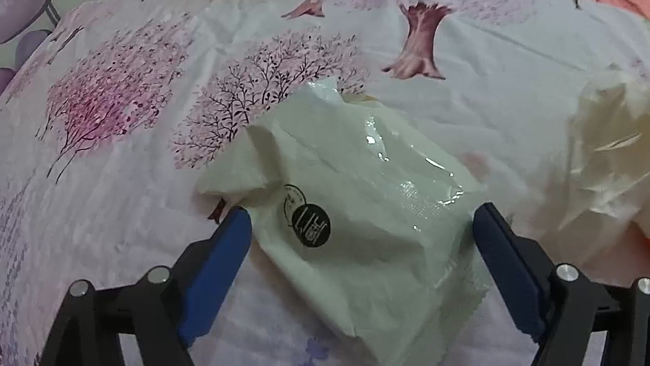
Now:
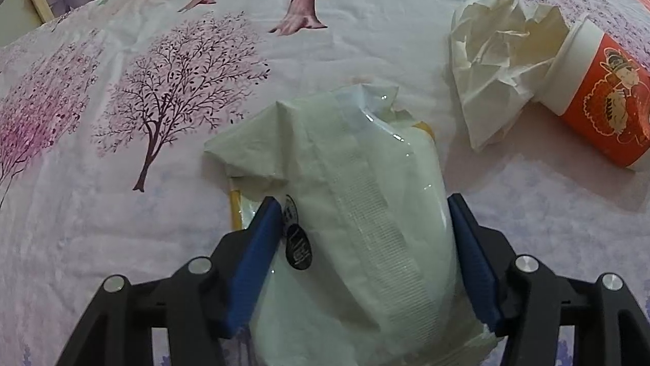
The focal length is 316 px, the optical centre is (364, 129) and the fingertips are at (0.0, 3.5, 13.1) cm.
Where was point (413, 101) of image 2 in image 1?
[522, 193]
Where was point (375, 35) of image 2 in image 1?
[493, 99]
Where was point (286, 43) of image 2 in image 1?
[400, 89]
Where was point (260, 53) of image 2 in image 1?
[370, 95]
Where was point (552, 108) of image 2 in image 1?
[644, 231]
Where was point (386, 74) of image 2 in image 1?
[500, 154]
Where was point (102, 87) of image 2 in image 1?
[188, 86]
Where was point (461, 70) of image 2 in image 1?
[574, 173]
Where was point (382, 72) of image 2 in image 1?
[497, 150]
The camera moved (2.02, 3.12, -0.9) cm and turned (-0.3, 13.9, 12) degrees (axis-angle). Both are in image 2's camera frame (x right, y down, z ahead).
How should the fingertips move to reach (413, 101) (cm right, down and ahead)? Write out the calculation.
Match in image 1: (522, 193)
Lens distortion: large, but it has little effect on this depth
Corrected for the turn = (522, 193) rotated by (0.3, -13.9, -12) degrees = (444, 162)
Shift in y = 162 - 101 = 61 px
Pixels from centre = 162 - 129 = 33 px
Depth = (focal length * move down - pixels from centre * move ahead) / shift = (316 * 3.12 - 33 * (-0.9)) / 61 = (985.92 - (-29.7)) / 61 = 1015.62 / 61 = 16.6 cm
Right of the camera = (x - centre x) * depth / focal length = (413 - 364) * 16.6 / 316 = 2.6 cm
Down from the camera = (y - centre y) * depth / focal length = (101 - 129) * 16.6 / 316 = -1.5 cm
Offset = (right, down, depth) - fingertips = (2.6, -1.5, 16.6) - (0.0, 3.5, 13.1) = (2.6, -5.0, 3.5) cm
Would the fingertips close on that exact spot? no
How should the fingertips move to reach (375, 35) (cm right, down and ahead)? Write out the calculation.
Match in image 1: (493, 99)
Lens distortion: small
Corrected for the turn = (493, 99) rotated by (0.3, -13.9, -12) degrees = (402, 82)
Shift in y = 82 - 35 = 47 px
Pixels from centre = 82 - 129 = -47 px
Depth = (focal length * move down - pixels from centre * move ahead) / shift = (316 * 3.12 - (-47) * (-0.9)) / 47 = (985.92 - 42.3) / 47 = 943.62 / 47 = 20.1 cm
Right of the camera ≈ 0.7 cm
Down from the camera ≈ -6.2 cm
Offset = (right, down, depth) - fingertips = (0.7, -6.2, 20.1) - (0.0, 3.5, 13.1) = (0.7, -9.7, 7.0) cm
Would the fingertips close on that exact spot? no
